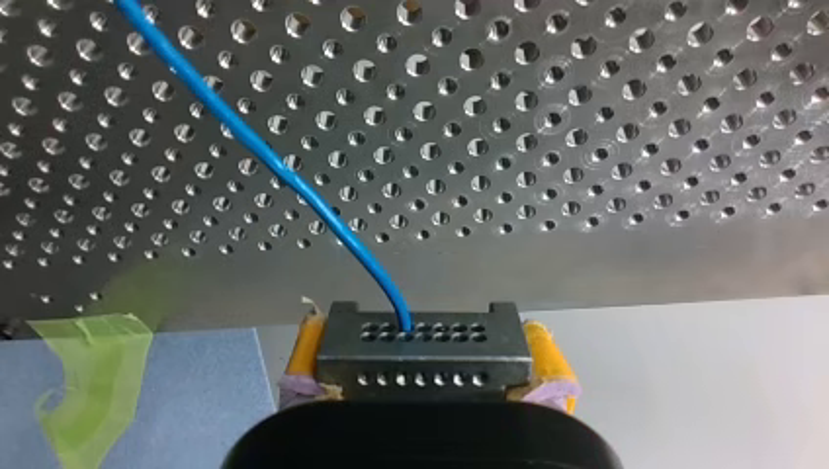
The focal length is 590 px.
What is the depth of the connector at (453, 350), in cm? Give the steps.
Physical size ≈ 4.1 cm
Endpoints: (317, 350), (530, 350)
Size in the image = 530 - 317 = 213 px
Distance = focal length · physical size / size in the image = 590 · 4.1 / 213 = 11.4 cm
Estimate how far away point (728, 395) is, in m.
0.603
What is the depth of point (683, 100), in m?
0.228
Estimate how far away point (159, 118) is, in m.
0.241
